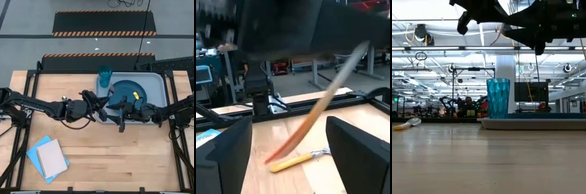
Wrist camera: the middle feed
1. In this camera frame, is the spoon at pixel (x=299, y=158) above or below where the gripper is pointing, i.e. should it move up or down?
down
2. How much more forward travel do the fingers need to be level with the spoon at pixel (x=299, y=158)?
225 millimetres
3. can u tell if the spoon at pixel (x=299, y=158) is left or right of gripper
right
